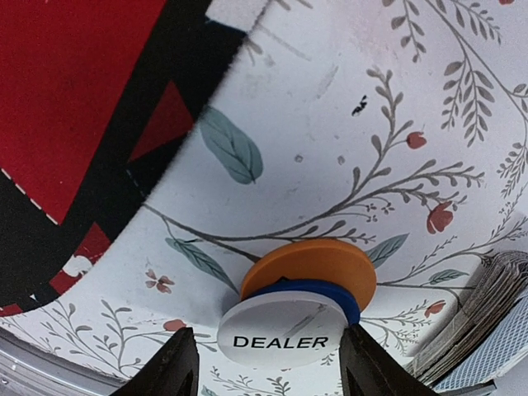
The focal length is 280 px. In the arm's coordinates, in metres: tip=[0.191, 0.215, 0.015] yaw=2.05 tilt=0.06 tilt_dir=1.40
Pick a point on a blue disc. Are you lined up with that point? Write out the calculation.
Blue disc: at (327, 289)
Spot straight below the gripper: (269, 340)
Offset right in the picture ≈ 0.020 m
Offset up in the picture ≈ 0.023 m
Picture right, in the arm's axes = (cos(yaw), sin(yaw)) = (cos(2.05), sin(2.05)) = (-0.461, 0.887)
Picture up, in the arm's axes = (-sin(yaw), cos(yaw)) = (-0.887, -0.461)
Move = offset right * picture right + offset up * picture up = 0.020 * (-0.461, 0.887) + 0.023 * (-0.887, -0.461) = (-0.030, 0.007) m
Goal = tip + move = (0.191, 0.215) + (-0.030, 0.007) = (0.161, 0.222) m
Length of the move = sqrt((-0.030)^2 + 0.007^2) = 0.031 m
Lined up (within 0.02 m)? 0.031 >= 0.02, so no
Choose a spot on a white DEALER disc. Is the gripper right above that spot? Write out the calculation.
White DEALER disc: at (279, 329)
Spot straight below the gripper: (269, 340)
Offset right in the picture ≈ 0.004 m
Offset up in the picture ≈ 0.009 m
Picture right, in the arm's axes = (cos(yaw), sin(yaw)) = (cos(2.05), sin(2.05)) = (-0.461, 0.887)
Picture up, in the arm's axes = (-sin(yaw), cos(yaw)) = (-0.887, -0.461)
Move = offset right * picture right + offset up * picture up = 0.004 * (-0.461, 0.887) + 0.009 * (-0.887, -0.461) = (-0.010, -0.001) m
Goal = tip + move = (0.191, 0.215) + (-0.010, -0.001) = (0.181, 0.214) m
Length of the move = sqrt((-0.010)^2 + (-0.001)^2) = 0.010 m
Lined up (within 0.02 m)? 0.010 < 0.02, so yes
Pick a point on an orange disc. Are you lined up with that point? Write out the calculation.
Orange disc: at (331, 260)
Spot straight below the gripper: (269, 340)
Offset right in the picture ≈ 0.020 m
Offset up in the picture ≈ 0.032 m
Picture right, in the arm's axes = (cos(yaw), sin(yaw)) = (cos(2.05), sin(2.05)) = (-0.461, 0.887)
Picture up, in the arm's axes = (-sin(yaw), cos(yaw)) = (-0.887, -0.461)
Move = offset right * picture right + offset up * picture up = 0.020 * (-0.461, 0.887) + 0.032 * (-0.887, -0.461) = (-0.038, 0.003) m
Goal = tip + move = (0.191, 0.215) + (-0.038, 0.003) = (0.153, 0.218) m
Length of the move = sqrt((-0.038)^2 + 0.003^2) = 0.038 m
Lined up (within 0.02 m)? 0.038 >= 0.02, so no
